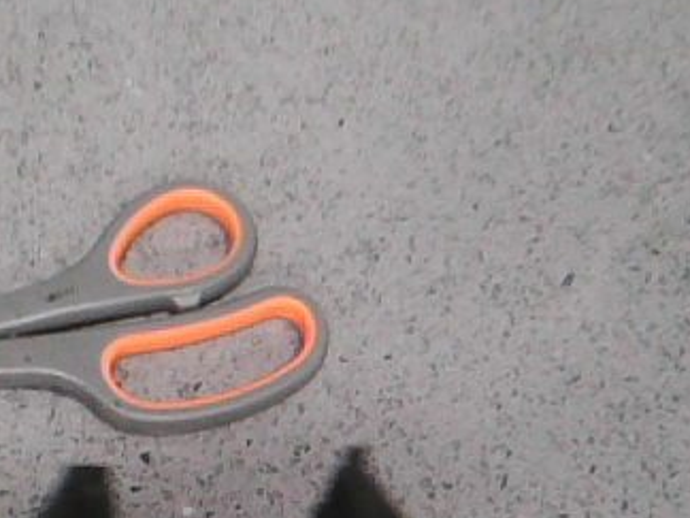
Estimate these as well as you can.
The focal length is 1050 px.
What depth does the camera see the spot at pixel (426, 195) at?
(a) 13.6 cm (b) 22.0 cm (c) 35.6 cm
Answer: (c)
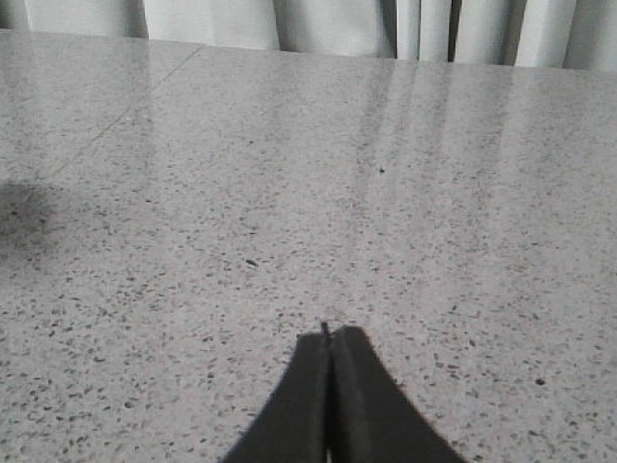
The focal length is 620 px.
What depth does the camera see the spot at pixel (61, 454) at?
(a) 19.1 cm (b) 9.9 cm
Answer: (a)
